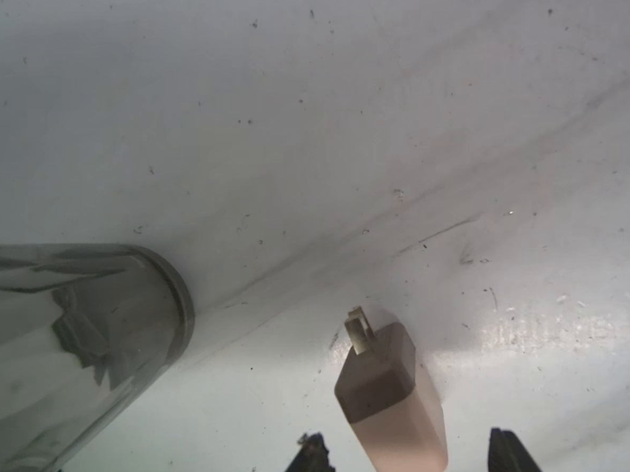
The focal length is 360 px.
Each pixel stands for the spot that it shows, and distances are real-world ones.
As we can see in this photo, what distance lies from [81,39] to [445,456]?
21.0 cm

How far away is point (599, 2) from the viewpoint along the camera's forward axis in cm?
11.7

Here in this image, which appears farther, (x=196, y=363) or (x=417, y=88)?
(x=196, y=363)

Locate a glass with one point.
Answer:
[13,366]

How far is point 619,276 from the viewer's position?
0.126 meters

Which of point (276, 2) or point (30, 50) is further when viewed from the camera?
point (30, 50)

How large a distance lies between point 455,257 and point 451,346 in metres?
0.038

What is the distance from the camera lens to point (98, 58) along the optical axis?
172 millimetres

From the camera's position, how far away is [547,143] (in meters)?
0.128

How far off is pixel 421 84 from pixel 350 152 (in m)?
0.038

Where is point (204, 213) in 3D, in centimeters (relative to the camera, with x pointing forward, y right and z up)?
(17.0, -4.5, 0.9)

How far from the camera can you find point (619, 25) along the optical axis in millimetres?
116

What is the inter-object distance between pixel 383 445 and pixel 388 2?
15.6cm

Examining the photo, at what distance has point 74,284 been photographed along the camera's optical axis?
0.445 ft

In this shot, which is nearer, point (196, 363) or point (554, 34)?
point (554, 34)

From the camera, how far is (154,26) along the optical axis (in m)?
0.165

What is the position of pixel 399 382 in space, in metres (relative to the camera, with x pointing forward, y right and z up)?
(0.120, 0.030, -0.048)

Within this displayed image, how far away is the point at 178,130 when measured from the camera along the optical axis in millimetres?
168

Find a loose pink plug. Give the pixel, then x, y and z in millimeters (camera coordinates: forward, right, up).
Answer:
(394, 411), at (121, 28, -57)
